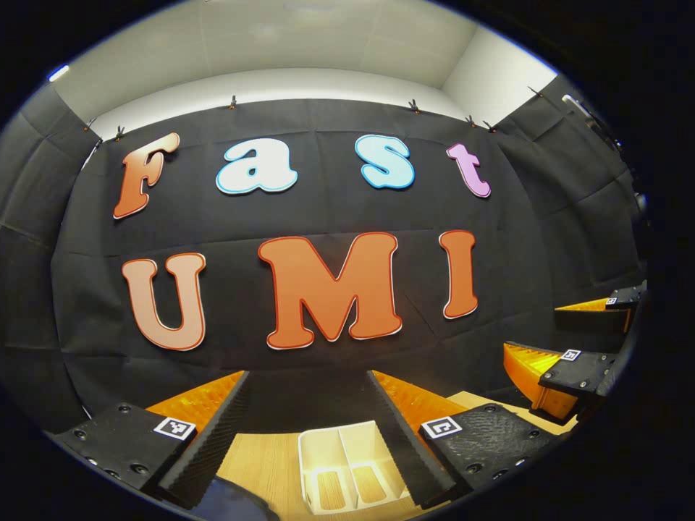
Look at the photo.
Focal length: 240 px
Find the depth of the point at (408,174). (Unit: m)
0.56 metres
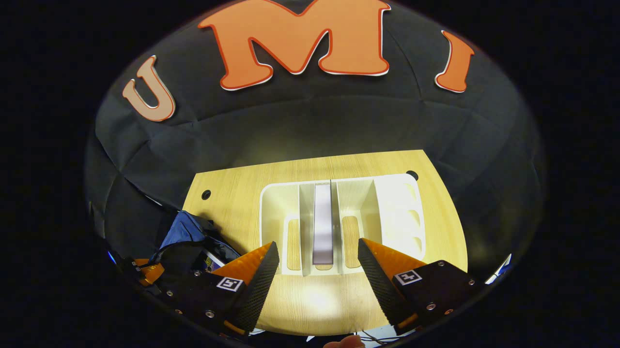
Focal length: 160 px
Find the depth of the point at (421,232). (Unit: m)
0.26 metres
